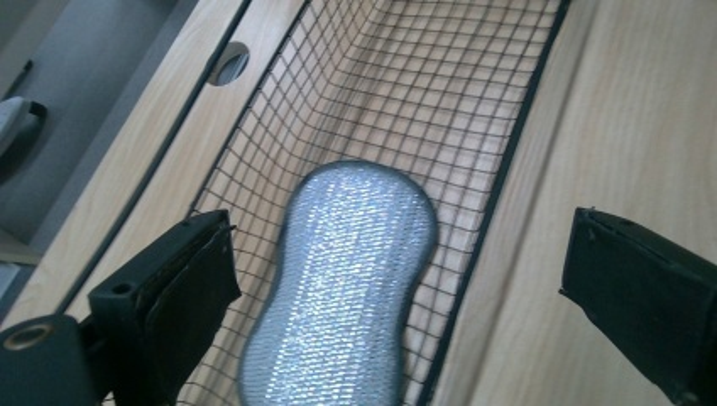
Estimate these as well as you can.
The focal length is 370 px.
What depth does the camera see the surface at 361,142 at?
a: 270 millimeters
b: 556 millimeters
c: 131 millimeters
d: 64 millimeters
a
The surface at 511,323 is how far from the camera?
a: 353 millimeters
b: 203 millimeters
b
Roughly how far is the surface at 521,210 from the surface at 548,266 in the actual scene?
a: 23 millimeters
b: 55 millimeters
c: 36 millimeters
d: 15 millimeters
c
